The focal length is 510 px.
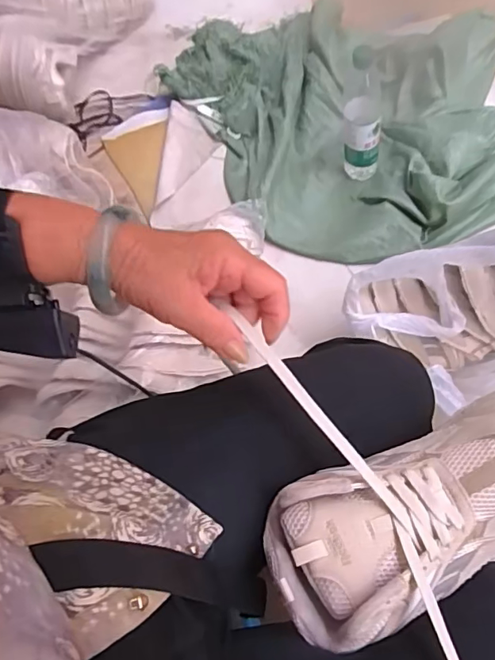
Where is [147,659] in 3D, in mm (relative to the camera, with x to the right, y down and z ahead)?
(-50, 174, 242)

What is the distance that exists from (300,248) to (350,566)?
71.2cm

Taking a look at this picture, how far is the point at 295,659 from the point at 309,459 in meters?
0.14

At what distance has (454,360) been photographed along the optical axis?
0.74 meters

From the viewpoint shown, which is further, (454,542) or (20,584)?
(454,542)

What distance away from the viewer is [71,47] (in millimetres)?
1184

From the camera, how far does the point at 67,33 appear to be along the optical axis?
3.989ft

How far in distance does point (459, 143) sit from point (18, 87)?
82.6cm

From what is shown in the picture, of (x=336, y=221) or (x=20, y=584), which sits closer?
(x=20, y=584)

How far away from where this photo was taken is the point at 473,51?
3.518 feet

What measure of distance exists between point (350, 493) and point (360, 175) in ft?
2.60

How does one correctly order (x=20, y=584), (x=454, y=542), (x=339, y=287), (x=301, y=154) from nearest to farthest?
(x=20, y=584) < (x=454, y=542) < (x=339, y=287) < (x=301, y=154)

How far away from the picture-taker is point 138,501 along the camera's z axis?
33.9 cm

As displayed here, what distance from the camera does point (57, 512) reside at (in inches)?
11.22

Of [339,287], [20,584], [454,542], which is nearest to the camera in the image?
[20,584]

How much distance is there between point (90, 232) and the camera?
0.32m

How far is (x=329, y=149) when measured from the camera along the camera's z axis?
1049mm

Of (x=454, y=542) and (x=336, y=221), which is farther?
(x=336, y=221)

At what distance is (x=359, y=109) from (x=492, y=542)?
0.80m

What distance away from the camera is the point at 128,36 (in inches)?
50.71

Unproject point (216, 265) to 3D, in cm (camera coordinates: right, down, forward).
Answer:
(-1.4, -3.0, 31.8)

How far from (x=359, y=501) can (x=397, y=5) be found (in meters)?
1.26

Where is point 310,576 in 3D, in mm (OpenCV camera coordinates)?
(43, 166, 305)
